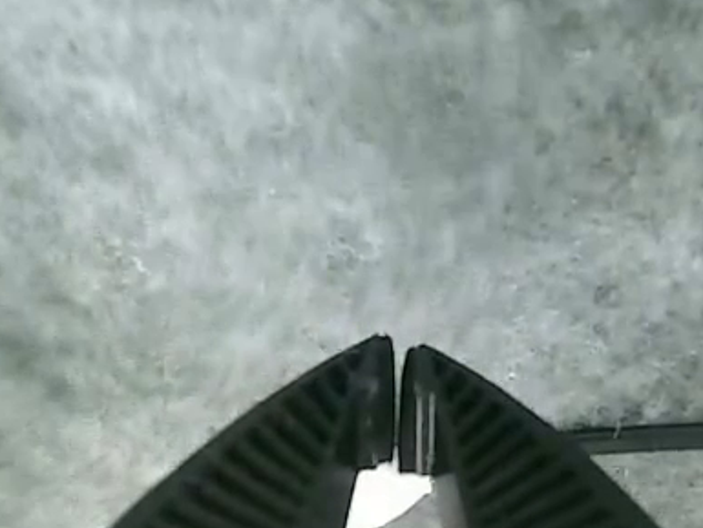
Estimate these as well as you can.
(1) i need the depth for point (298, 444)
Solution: The camera is 0.106 meters from point (298, 444).
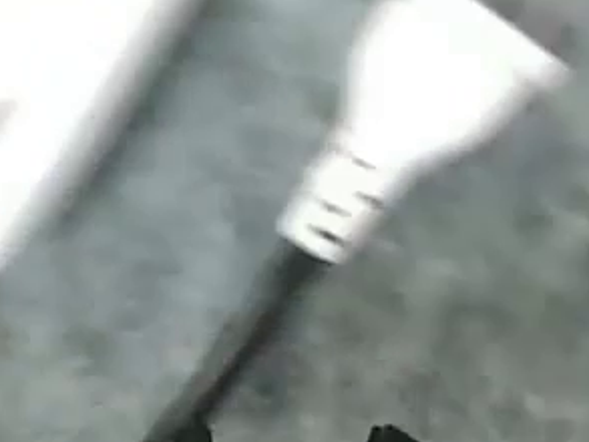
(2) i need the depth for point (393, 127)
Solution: The camera is 0.130 meters from point (393, 127).
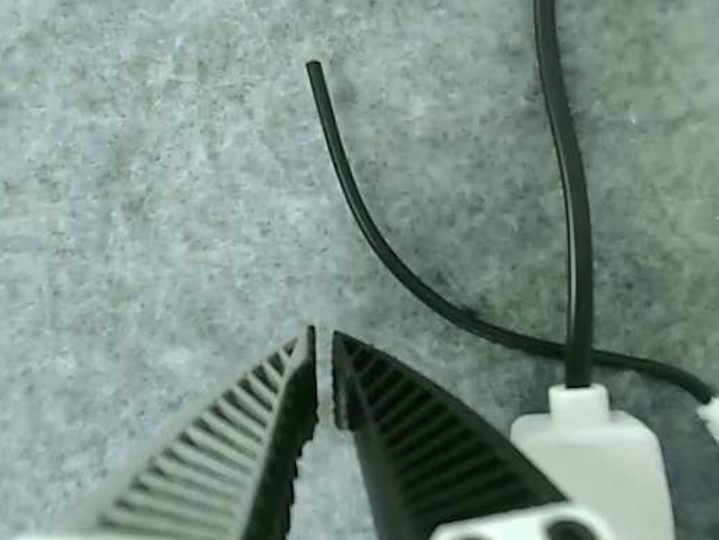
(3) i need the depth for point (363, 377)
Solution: The camera is 0.112 meters from point (363, 377).
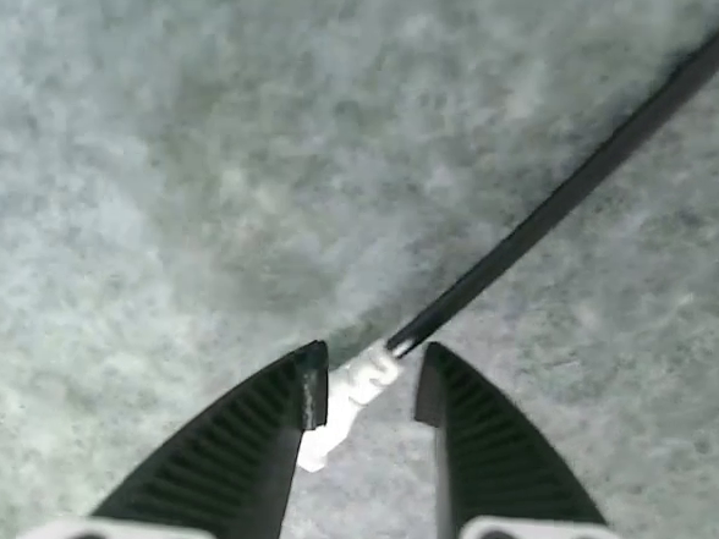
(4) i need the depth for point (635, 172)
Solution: The camera is 0.120 meters from point (635, 172).
